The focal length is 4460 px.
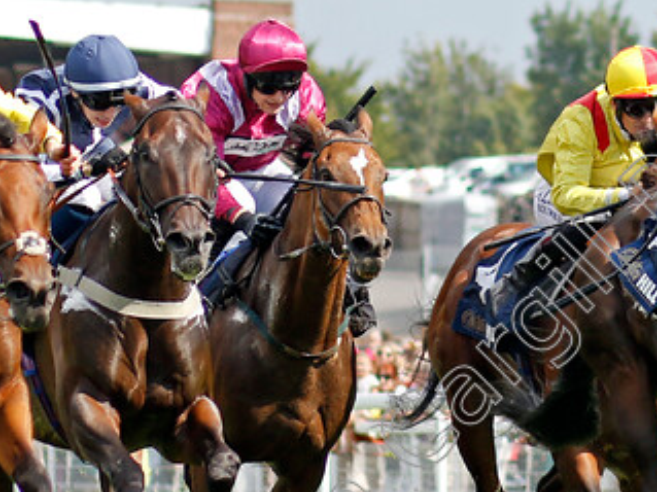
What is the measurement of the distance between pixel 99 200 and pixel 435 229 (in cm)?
5654

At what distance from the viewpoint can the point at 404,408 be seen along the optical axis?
69.0ft

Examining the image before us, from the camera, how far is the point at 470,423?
63.8 feet

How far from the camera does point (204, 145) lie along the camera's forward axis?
14595 mm

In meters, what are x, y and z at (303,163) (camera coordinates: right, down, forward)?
(-0.09, -0.30, 16.38)

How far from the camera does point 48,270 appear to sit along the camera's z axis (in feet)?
43.9

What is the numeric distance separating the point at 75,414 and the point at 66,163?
4.01 feet

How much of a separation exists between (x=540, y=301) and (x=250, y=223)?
1.79m

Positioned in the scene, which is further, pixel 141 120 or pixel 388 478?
pixel 388 478

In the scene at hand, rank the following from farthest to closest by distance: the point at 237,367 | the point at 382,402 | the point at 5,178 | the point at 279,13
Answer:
the point at 279,13, the point at 382,402, the point at 237,367, the point at 5,178

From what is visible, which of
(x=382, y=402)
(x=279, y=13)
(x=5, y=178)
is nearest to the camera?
(x=5, y=178)

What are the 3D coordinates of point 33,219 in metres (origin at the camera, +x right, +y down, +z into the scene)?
(-0.90, -0.08, 13.65)

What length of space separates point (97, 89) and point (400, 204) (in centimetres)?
5774

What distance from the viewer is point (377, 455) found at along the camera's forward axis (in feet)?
105

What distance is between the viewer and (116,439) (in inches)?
587

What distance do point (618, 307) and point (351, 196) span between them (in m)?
2.13

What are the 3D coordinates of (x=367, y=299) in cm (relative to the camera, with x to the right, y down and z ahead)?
(16, 21, 1780)

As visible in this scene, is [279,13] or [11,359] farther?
[279,13]

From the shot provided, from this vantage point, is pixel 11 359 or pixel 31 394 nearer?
pixel 11 359

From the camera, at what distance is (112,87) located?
657 inches

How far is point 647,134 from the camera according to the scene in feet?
60.9

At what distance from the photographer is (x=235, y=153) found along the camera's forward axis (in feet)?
56.5

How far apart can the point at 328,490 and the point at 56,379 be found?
641 inches
